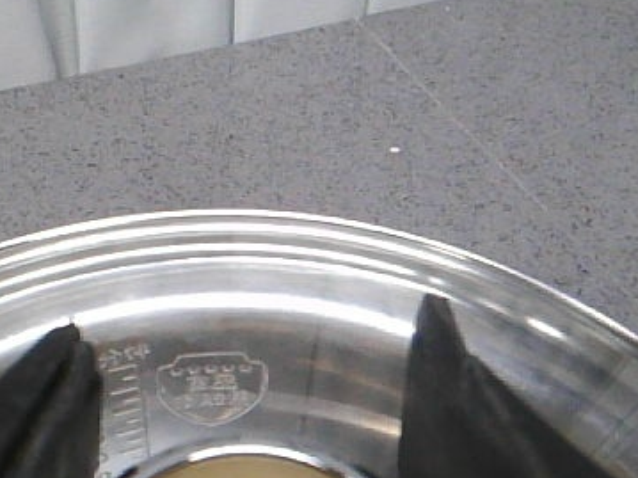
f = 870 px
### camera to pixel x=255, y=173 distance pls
It's roughly 43.6 cm from the lens.

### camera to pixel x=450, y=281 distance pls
It's roughly 20.5 cm from the lens.

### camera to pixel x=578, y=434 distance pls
It's roughly 18.8 cm from the lens.

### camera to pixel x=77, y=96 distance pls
It's roughly 46.9 cm from the lens.

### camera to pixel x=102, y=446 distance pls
It's roughly 20.9 cm from the lens.

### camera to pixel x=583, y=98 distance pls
It's roughly 50.9 cm from the lens.

